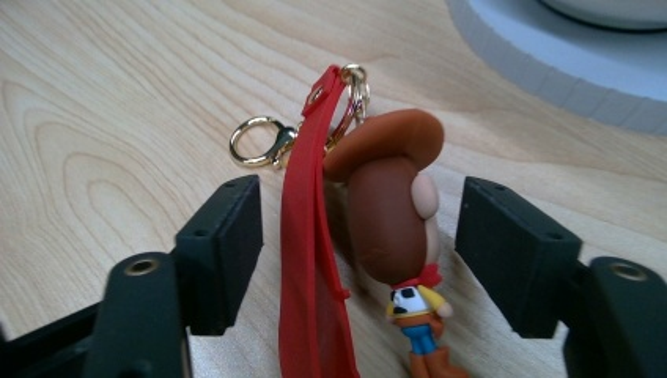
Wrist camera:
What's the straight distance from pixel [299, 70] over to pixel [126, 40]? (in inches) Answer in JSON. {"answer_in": 4.1}
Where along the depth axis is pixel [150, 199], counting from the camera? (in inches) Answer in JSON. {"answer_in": 5.2}
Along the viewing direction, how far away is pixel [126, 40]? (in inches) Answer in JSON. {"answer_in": 7.2}
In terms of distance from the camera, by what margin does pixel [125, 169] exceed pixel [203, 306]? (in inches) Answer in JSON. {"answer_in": 2.9}
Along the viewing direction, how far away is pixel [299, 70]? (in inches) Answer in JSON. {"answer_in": 6.2}
